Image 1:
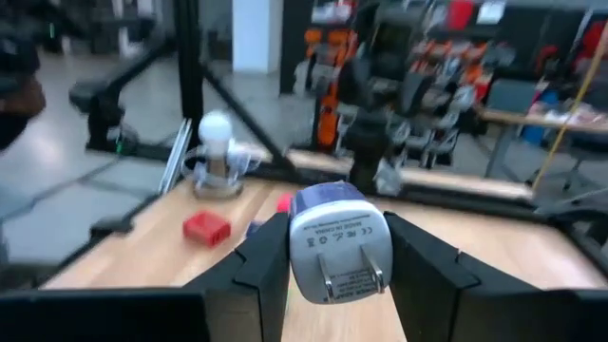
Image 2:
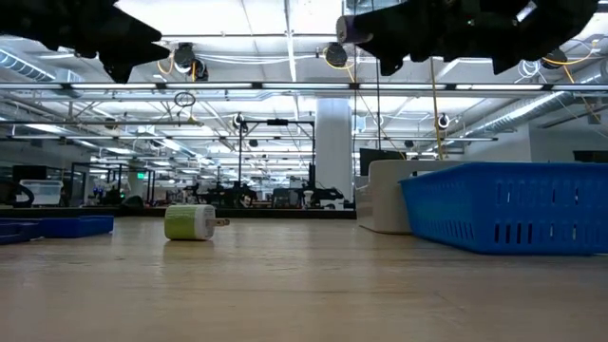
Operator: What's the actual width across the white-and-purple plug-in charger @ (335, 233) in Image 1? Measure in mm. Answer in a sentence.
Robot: It measures about 29 mm.
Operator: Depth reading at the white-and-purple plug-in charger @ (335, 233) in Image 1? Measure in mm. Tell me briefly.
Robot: Depth: 87 mm.
